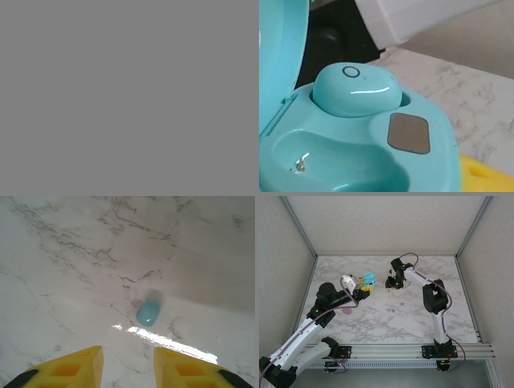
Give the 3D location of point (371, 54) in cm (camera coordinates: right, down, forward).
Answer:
(-1.2, -3.2, 29.0)

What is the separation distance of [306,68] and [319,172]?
0.217 meters

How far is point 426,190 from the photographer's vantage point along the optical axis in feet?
0.209

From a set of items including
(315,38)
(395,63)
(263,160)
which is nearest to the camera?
(263,160)

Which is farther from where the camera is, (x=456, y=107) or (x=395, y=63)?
(x=395, y=63)

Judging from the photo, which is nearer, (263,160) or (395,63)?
(263,160)

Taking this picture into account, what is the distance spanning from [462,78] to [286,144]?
0.705 m

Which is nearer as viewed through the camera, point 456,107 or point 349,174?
point 349,174

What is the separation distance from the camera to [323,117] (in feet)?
0.271

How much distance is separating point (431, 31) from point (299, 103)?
80.7 centimetres

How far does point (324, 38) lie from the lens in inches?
10.53

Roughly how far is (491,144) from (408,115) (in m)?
0.550

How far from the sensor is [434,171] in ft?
0.230

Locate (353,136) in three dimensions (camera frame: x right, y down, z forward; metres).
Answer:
(-0.007, 0.008, 0.078)

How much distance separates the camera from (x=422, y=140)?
0.080m

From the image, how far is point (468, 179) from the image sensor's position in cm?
7.7

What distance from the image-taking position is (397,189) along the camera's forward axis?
6.7 centimetres

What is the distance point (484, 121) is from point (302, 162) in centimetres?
61.3

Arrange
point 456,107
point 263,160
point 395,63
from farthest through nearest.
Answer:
1. point 395,63
2. point 456,107
3. point 263,160

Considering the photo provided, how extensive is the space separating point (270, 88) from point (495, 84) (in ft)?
2.275

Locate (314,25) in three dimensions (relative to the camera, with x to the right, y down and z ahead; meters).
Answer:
(-0.055, -0.054, 0.276)

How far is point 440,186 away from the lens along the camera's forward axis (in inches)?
2.59

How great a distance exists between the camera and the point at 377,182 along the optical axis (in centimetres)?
7.1
